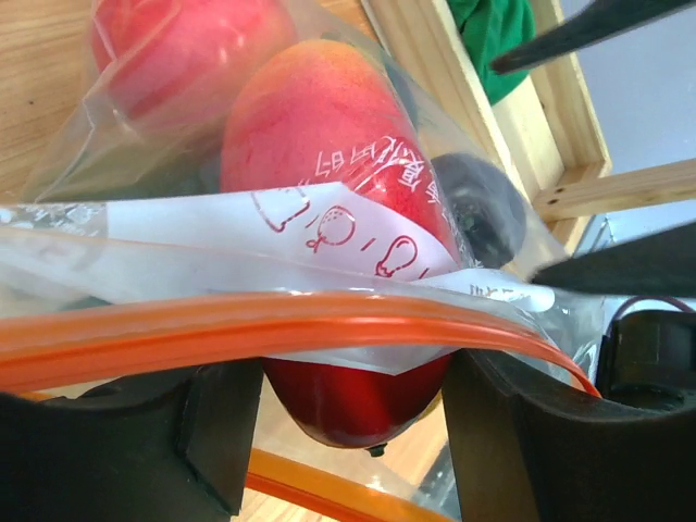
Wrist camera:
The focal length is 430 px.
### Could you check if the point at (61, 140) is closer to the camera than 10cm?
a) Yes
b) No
b

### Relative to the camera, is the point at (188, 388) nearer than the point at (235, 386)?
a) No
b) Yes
b

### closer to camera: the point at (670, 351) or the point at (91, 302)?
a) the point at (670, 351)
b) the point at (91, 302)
b

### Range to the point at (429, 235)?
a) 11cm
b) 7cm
a

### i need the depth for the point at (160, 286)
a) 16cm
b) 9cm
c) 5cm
b

